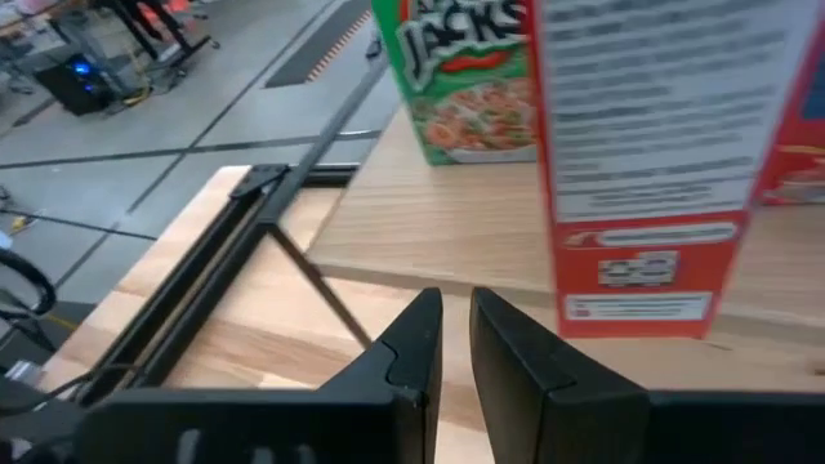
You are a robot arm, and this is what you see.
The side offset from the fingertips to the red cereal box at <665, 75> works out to 0.03 metres to the right.
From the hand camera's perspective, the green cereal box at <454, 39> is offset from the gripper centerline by 0.07 metres up.
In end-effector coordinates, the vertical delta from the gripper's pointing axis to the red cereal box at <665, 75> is 0.06 metres up.
